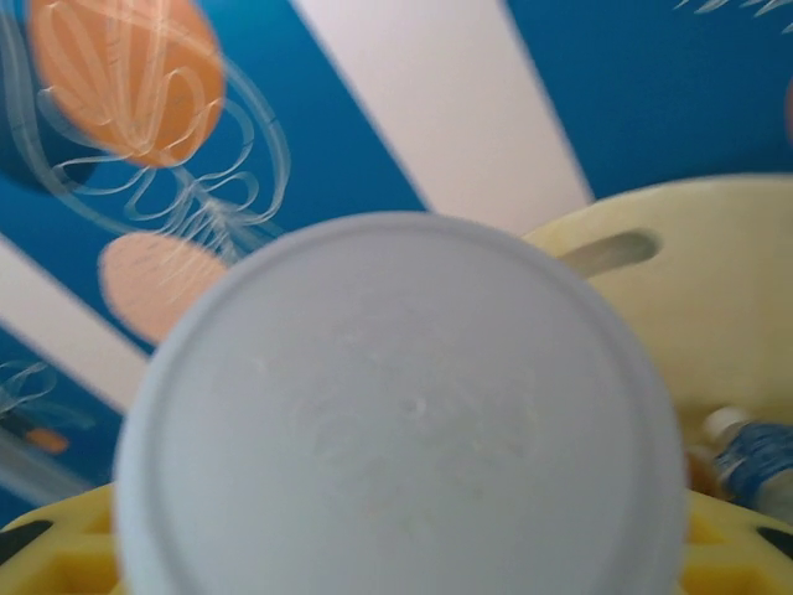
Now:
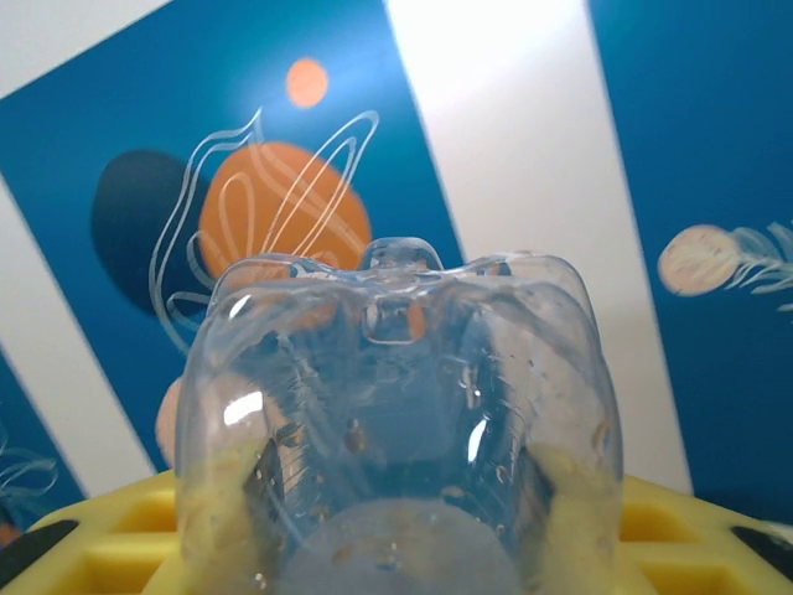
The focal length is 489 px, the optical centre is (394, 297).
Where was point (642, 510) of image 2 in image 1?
on the gripper
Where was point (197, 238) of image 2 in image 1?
[52, 96]
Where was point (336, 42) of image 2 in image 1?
out of view
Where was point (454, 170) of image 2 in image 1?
out of view
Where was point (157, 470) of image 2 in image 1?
[131, 341]
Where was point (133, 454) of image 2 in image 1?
[103, 334]
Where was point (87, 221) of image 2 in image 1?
out of view
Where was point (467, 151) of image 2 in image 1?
out of view
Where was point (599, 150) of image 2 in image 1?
out of view
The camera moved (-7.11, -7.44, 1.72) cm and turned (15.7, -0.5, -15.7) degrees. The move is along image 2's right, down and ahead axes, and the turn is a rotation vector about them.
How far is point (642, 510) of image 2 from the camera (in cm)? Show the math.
Match in image 1: it moves with the camera, so can't triangulate
Depth by eye ~ 7.0 cm
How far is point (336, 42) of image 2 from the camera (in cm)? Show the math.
Match in image 1: out of view, so can't triangulate
Depth by eye ~ 35.9 cm
